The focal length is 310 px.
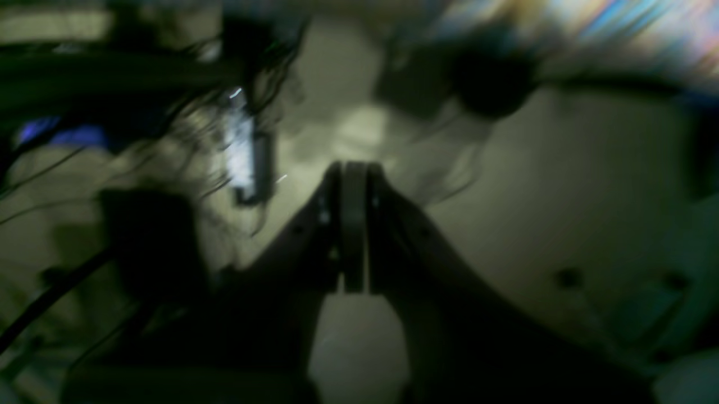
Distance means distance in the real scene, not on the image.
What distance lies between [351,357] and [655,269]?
0.817ft

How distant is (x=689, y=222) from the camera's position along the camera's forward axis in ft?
0.74

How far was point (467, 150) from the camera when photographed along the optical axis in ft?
0.68

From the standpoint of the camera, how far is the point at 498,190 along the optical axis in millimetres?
216

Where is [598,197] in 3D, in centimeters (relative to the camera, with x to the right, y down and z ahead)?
(16.9, -0.4, 21.8)

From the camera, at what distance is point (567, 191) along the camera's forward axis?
21.6 centimetres

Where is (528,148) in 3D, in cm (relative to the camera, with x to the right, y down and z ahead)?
(11.3, -3.6, 20.6)

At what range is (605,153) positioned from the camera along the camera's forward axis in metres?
0.21

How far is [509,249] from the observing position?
0.23 metres

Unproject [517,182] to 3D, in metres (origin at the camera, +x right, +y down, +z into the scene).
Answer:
(0.110, -0.014, 0.214)

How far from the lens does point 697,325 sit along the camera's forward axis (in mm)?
258

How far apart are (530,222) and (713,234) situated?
144 mm

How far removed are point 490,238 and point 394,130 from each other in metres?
0.11

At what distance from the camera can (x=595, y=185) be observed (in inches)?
8.45

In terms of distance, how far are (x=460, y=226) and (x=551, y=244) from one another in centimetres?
7.1

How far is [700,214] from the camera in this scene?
0.730 ft
